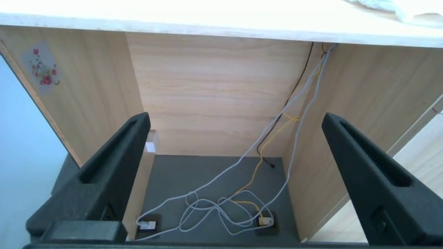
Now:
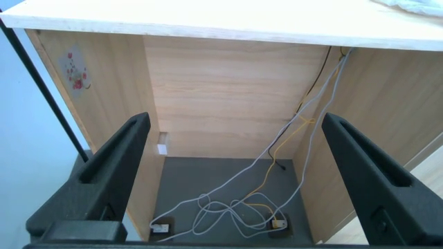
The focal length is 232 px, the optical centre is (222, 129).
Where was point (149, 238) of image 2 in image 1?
[136, 235]
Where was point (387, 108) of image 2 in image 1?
[363, 105]
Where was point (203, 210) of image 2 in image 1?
[190, 207]
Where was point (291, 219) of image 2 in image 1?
[277, 217]
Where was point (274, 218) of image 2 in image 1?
[260, 215]
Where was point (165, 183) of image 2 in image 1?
[153, 181]
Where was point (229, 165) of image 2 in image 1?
[218, 163]
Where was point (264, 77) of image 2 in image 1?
[249, 75]
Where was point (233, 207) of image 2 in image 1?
[220, 205]
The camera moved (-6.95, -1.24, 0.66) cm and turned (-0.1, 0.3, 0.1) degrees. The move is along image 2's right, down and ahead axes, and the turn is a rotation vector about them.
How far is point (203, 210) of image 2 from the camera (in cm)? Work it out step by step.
In image 1: (190, 207)
Lens distortion: small
Without the rotation = (190, 207) rotated by (0.1, -0.3, -0.1) degrees = (189, 207)
Shift in x = 189 - 203 = -14 px
Pixels from centre = 189 - 222 = -33 px
Depth = (focal length * move right - pixels from centre * move ahead) / shift = (232 * (-6.95) - (-33) * 0.66) / (-14) = (-1612.4 - (-21.78)) / (-14) = -1590.62 / (-14) = 113.6 cm
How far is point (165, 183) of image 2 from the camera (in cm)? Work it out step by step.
In image 1: (153, 181)
Lens distortion: small
Without the rotation = (153, 181) rotated by (0.1, -0.3, -0.1) degrees = (152, 181)
Shift in x = 152 - 165 = -13 px
Pixels from centre = 152 - 222 = -70 px
Depth = (focal length * move right - pixels from centre * move ahead) / shift = (232 * (-6.95) - (-70) * 0.66) / (-13) = (-1612.4 - (-46.2)) / (-13) = -1566.2 / (-13) = 120.5 cm
